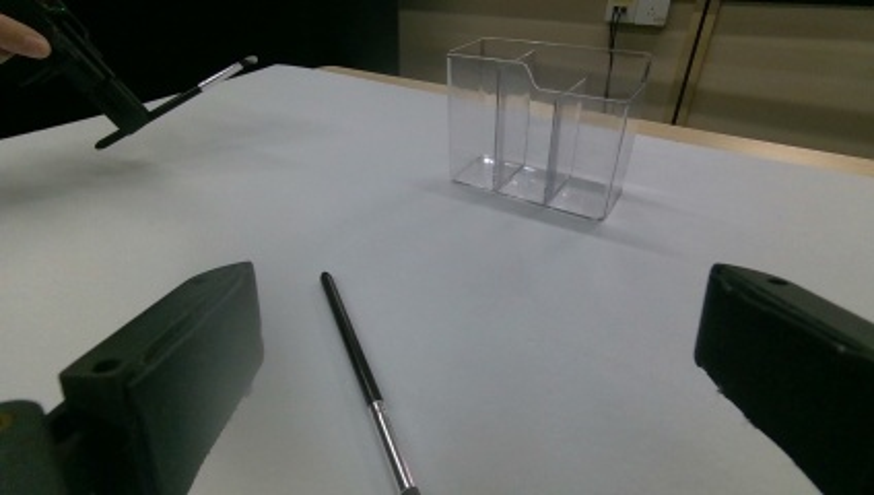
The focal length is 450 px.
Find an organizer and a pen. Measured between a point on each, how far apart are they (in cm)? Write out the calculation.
Organizer: pixel (545, 97), depth ≈ 28.8 cm
Pen: pixel (380, 415), depth ≈ 19.3 cm
Gap in the image plane ≈ 19.4 cm
Depth gap = 28.8 - 19.3 = 9.5 cm
Straight-line distance = √(gap in the image plane² + depth gap²) = √(19.4² + 9.5²) = 21.6 cm
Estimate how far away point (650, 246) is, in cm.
28.7
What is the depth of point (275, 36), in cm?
117.0
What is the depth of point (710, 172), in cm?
36.5
